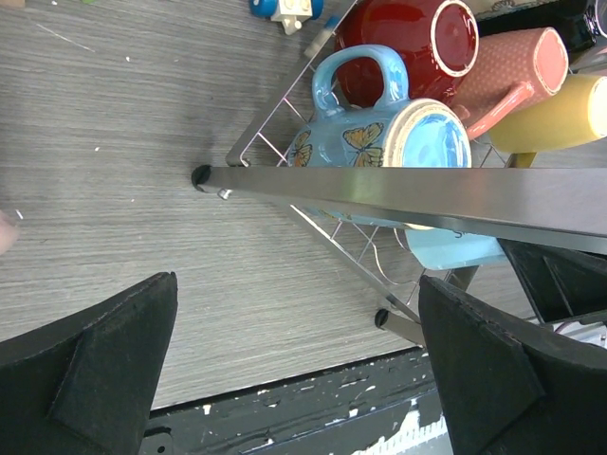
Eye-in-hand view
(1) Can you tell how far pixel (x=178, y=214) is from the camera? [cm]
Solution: 34.3 cm
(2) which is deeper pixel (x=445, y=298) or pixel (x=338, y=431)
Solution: pixel (x=338, y=431)
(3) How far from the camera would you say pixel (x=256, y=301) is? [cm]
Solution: 38.9 cm
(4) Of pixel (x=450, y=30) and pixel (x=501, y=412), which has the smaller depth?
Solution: pixel (x=501, y=412)
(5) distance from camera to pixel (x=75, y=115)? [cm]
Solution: 29.7 cm
